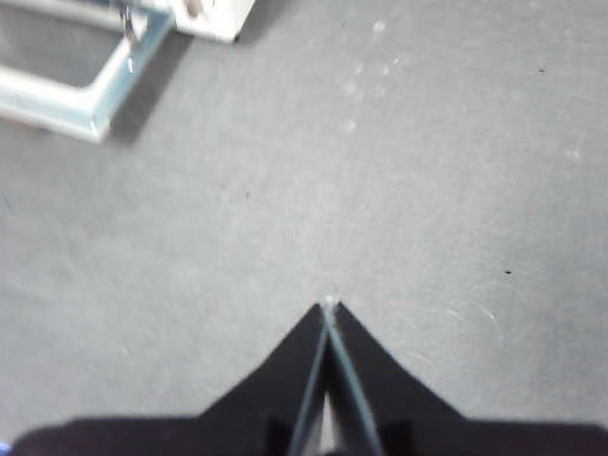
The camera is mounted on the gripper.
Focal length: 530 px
How far are the surface at (x=530, y=101) and the surface at (x=18, y=155) from each other?
Around 20.4 inches.

Tell me the distance from the viewpoint to the surface at (x=151, y=390).
Around 16.9 inches.

Calculate the distance from the surface at (x=322, y=53) to the surface at (x=342, y=79).
Around 1.6 inches.

closest to cam between the surface at (x=225, y=378) and the surface at (x=342, y=79)?
The surface at (x=225, y=378).

what depth is the surface at (x=530, y=101) at
Around 21.6 inches.

What's the z-distance of the surface at (x=197, y=165) from the camera?
Around 20.4 inches.

